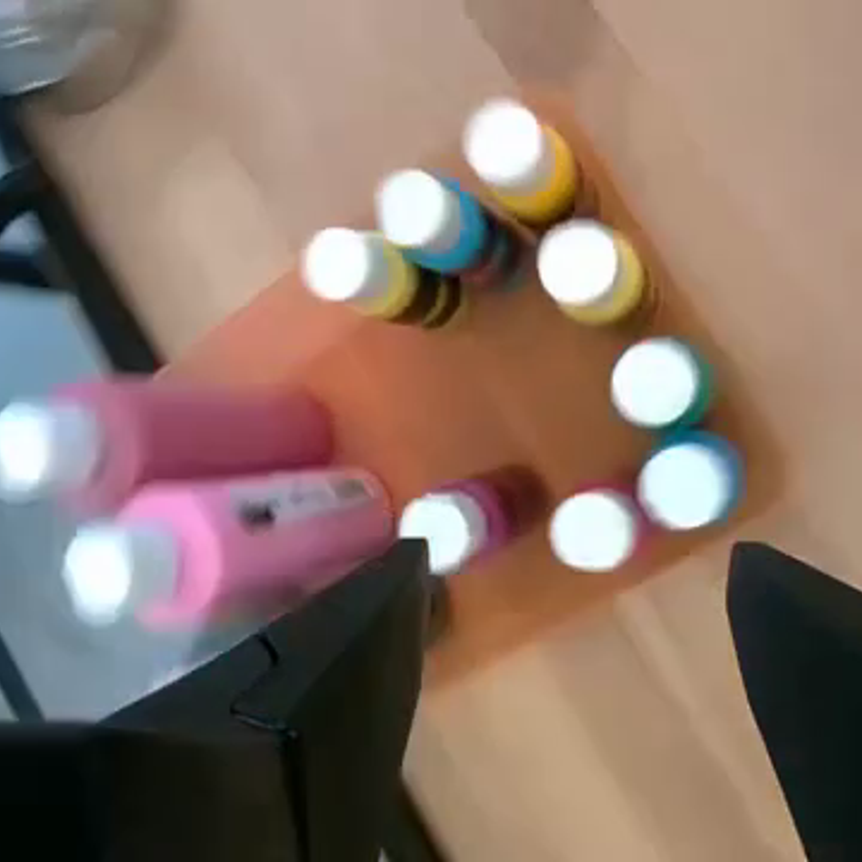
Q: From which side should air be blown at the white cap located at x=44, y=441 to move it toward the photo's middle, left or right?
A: left
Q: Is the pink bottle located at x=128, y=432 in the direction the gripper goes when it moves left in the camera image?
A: yes
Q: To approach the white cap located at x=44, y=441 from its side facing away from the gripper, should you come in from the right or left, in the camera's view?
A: left
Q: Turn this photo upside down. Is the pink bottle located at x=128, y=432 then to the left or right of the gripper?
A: right
